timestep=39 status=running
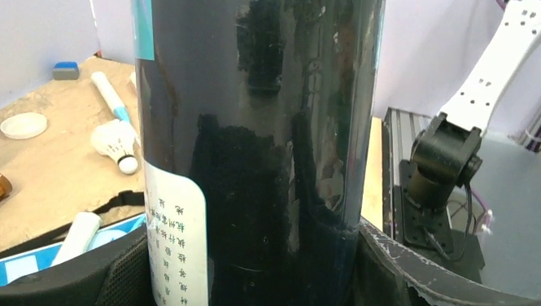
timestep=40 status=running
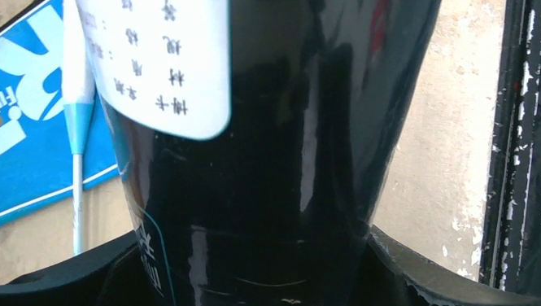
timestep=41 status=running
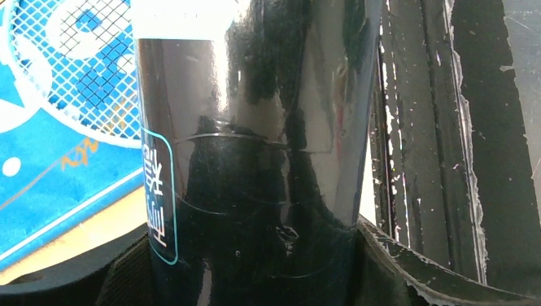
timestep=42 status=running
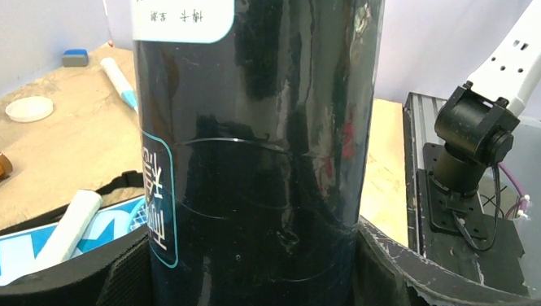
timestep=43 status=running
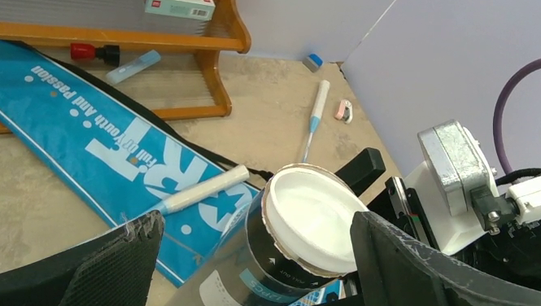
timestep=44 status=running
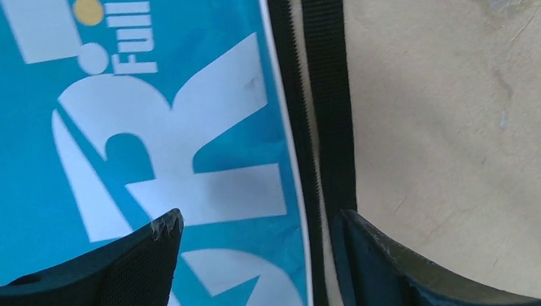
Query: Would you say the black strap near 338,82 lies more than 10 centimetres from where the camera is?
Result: yes
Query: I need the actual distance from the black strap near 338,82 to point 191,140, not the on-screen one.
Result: around 7.5 centimetres
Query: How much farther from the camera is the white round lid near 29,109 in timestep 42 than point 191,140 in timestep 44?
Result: 42.8 centimetres
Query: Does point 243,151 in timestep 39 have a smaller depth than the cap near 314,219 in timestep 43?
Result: yes
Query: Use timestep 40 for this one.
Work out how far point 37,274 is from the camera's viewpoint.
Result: around 8.4 centimetres
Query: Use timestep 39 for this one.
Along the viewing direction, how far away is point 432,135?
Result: around 46.6 centimetres
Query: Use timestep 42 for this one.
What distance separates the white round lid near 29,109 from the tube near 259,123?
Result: around 65.8 centimetres
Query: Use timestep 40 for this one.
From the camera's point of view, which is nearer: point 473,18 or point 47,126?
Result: point 473,18
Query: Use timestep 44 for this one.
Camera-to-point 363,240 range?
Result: around 11.9 centimetres
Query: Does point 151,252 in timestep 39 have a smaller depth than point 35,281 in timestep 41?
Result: no
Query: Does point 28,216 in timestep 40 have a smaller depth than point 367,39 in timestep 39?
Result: no
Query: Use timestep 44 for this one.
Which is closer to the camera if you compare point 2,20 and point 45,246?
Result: point 2,20
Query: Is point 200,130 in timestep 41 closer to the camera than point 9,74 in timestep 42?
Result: yes
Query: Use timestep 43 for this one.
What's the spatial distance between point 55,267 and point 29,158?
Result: around 51.8 centimetres
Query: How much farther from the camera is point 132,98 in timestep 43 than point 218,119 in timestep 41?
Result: 57.0 centimetres
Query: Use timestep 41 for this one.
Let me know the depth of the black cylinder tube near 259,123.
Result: around 7.2 centimetres
